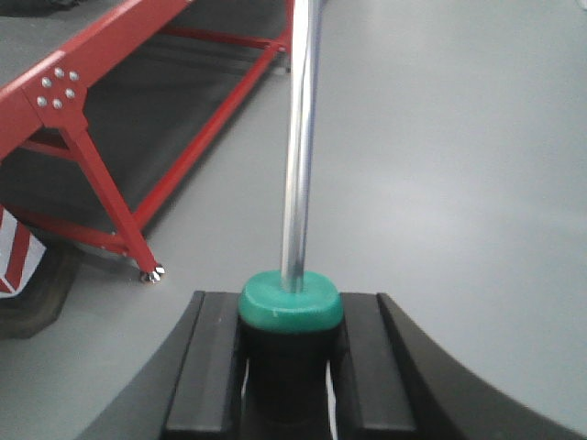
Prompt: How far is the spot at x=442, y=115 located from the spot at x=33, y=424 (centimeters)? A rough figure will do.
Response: Approximately 181 centimeters.

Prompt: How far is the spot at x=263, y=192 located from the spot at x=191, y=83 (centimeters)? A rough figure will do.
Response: Approximately 84 centimeters.

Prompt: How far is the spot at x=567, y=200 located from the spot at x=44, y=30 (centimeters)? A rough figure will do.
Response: Approximately 166 centimeters.

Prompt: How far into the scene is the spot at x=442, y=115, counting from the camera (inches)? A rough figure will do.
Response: Maybe 78 inches.

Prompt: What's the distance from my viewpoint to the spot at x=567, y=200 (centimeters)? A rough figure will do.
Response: 161 centimeters from the camera.

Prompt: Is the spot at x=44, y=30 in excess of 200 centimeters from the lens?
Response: no

